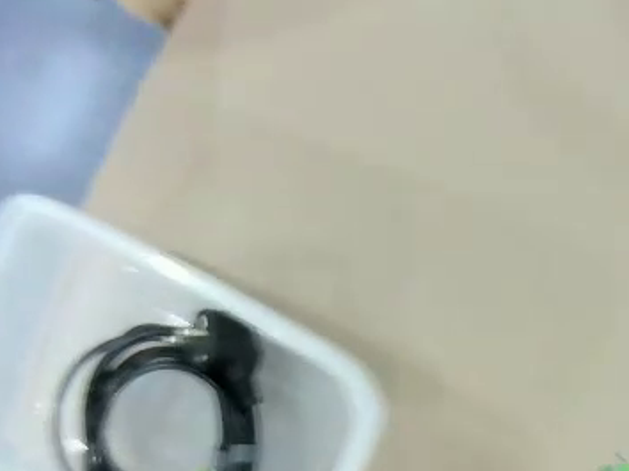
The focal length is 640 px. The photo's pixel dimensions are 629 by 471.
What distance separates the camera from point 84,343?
529 mm

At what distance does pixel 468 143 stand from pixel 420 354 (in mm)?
155

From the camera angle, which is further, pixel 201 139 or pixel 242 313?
pixel 201 139

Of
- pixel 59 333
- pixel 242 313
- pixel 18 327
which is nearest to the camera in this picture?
pixel 242 313

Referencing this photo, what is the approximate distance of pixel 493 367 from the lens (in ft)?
1.351

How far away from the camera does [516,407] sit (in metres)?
0.400

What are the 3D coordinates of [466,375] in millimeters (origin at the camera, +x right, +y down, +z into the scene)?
(101, 94, 417)

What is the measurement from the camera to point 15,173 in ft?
6.179

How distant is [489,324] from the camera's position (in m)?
0.419

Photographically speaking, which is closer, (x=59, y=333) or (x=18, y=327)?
(x=18, y=327)

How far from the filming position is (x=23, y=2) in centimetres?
205.2

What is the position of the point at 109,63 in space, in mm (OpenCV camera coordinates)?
(-618, -519, 1824)

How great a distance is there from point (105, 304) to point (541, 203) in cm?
35.8

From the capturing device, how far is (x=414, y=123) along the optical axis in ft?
1.546

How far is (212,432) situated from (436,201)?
0.240 m

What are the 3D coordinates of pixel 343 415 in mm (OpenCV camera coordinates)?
(19, 125, 438)

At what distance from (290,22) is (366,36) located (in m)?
0.073

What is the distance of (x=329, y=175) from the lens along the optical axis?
48.7 cm

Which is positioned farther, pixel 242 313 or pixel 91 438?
pixel 91 438

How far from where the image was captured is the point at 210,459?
466 mm

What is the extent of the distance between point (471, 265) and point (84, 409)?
30.6cm

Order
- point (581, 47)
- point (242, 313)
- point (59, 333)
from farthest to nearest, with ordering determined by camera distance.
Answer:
point (59, 333) → point (581, 47) → point (242, 313)

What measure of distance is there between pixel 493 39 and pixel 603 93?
93mm
